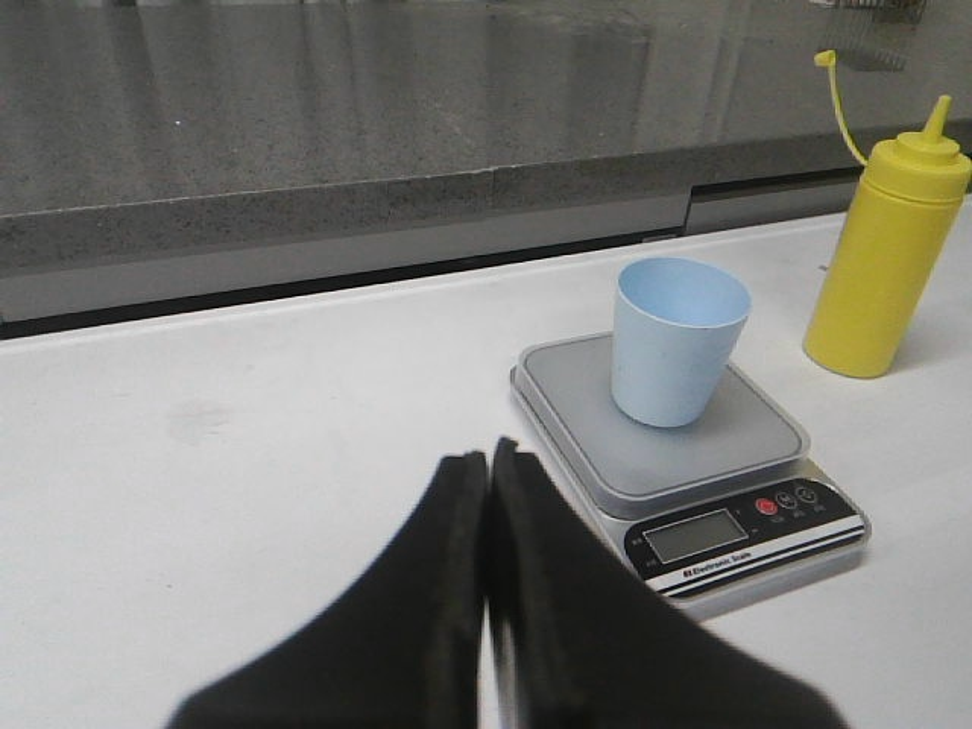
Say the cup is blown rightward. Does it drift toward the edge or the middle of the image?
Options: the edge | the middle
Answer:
the edge
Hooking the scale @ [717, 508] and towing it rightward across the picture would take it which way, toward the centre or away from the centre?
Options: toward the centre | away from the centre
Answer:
away from the centre
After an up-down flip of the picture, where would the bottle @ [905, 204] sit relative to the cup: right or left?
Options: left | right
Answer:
right
